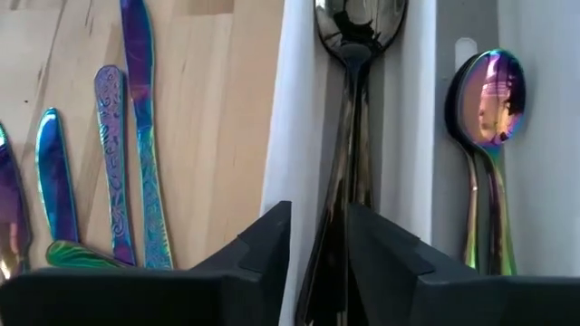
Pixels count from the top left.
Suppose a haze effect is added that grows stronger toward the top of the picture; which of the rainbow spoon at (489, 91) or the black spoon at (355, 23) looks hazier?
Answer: the black spoon
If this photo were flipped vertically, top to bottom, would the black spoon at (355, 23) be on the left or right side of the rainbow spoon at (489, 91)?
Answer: left
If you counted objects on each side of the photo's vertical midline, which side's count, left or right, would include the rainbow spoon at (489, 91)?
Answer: right
